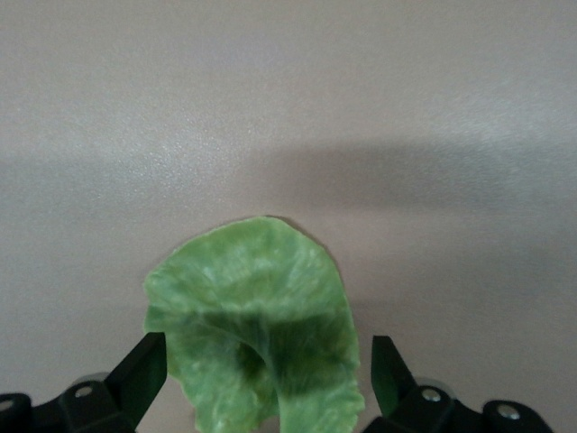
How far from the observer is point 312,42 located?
0.154 metres

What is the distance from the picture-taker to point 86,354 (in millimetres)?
178

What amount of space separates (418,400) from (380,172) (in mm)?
96

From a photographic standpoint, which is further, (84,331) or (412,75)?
(84,331)

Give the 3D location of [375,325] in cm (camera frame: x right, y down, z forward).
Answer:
(4.2, 5.2, 17.3)

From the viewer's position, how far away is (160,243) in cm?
16.9

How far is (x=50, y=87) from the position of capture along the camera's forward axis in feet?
0.522

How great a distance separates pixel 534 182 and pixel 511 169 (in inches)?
0.50

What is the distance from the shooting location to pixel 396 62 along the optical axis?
0.155m

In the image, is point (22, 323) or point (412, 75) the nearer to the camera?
point (412, 75)

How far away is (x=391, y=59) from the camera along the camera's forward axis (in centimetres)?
15.5

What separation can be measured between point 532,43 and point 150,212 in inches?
7.45

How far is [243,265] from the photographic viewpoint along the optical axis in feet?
0.550

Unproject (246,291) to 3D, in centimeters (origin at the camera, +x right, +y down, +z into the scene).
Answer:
(-2.1, 3.4, 16.7)

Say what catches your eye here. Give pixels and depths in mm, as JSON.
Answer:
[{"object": "lettuce", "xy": [249, 302], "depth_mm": 167}]

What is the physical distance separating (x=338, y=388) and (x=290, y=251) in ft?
0.226

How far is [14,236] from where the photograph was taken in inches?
6.68
